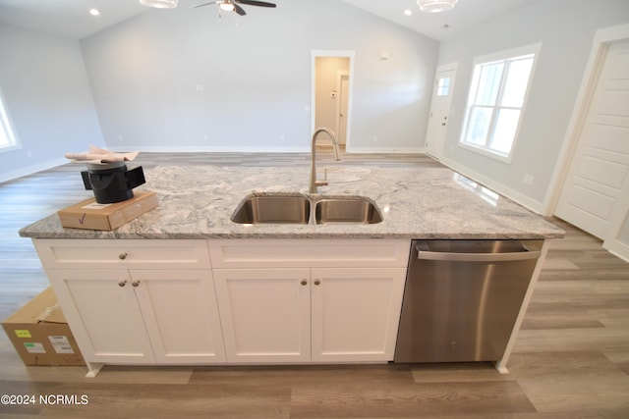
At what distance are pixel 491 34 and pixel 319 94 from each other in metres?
4.69

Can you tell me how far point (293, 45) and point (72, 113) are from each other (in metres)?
5.15

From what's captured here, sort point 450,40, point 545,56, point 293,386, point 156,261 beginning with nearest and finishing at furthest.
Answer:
point 156,261, point 293,386, point 545,56, point 450,40

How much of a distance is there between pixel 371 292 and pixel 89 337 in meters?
1.42

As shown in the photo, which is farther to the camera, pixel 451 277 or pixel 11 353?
pixel 11 353

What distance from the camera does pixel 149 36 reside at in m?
6.22

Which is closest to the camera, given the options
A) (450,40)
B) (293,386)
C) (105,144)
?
(293,386)

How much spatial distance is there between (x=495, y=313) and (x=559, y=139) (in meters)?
3.07

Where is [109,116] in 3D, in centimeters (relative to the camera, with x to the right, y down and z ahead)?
(-508, -231, 683)

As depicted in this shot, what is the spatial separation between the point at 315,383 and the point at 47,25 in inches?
299

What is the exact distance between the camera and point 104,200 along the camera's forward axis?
45.3 inches

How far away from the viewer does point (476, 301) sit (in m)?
1.32

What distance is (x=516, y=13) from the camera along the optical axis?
3.87 metres

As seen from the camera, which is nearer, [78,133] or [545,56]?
[545,56]

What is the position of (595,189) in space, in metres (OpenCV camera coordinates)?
(2.95, -0.21, 2.90)

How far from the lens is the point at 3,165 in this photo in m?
4.75

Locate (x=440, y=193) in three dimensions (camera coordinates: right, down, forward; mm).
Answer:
(722, -90, 1577)

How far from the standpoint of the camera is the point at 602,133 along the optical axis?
282 cm

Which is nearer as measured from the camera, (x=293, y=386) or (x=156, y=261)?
(x=156, y=261)

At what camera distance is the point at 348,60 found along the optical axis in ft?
26.2

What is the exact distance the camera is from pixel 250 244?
3.85 feet

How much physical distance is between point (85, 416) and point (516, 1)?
5860mm

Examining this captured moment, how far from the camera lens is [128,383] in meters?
1.46
